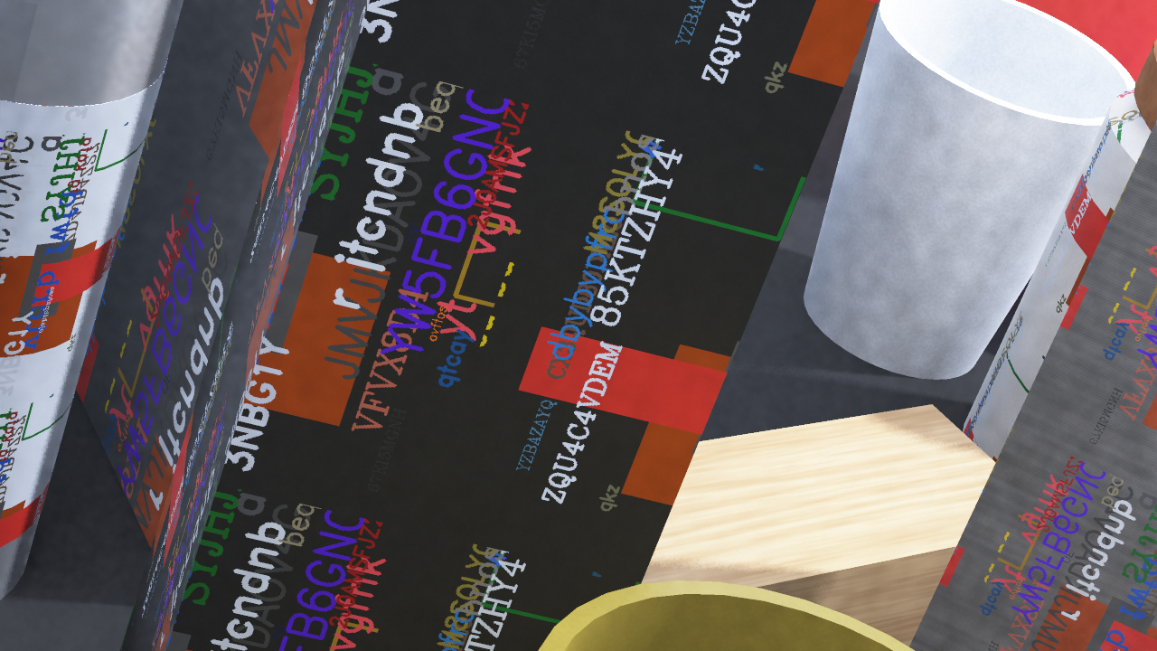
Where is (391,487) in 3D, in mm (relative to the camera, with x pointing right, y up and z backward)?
(-28, -24, -447)

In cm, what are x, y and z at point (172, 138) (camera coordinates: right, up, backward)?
(-7.9, 3.6, -58.5)

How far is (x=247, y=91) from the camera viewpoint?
55.5 centimetres

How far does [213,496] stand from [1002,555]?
0.173 m

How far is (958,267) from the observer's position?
2.379ft

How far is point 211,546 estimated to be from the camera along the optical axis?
0.451m

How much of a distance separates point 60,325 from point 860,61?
419 millimetres

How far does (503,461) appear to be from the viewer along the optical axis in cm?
44.6

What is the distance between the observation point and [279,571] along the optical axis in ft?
1.491

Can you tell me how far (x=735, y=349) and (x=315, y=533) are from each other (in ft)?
0.227

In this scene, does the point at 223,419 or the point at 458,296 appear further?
the point at 223,419

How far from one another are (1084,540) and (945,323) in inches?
7.44

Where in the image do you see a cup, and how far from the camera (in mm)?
(953, 177), 711 mm

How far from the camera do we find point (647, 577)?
57.5cm

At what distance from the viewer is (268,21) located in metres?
0.547

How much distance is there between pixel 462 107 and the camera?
0.415 m

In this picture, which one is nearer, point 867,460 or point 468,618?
point 468,618
